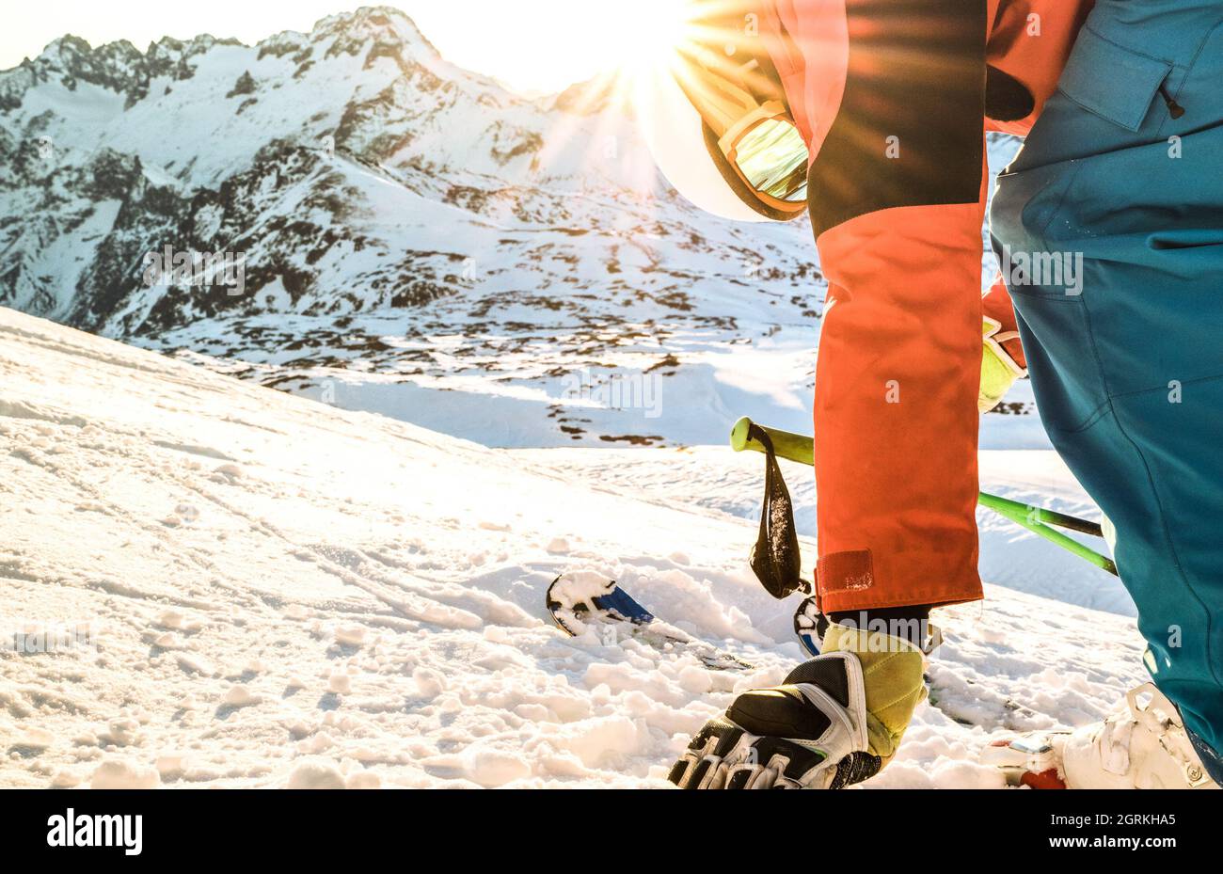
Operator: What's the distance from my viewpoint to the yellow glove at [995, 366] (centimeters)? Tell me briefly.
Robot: 112.4 centimeters from the camera.
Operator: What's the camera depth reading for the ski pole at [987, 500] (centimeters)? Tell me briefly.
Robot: 111.5 centimeters.
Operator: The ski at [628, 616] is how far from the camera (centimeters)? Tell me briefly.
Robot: Roughly 137.4 centimeters.
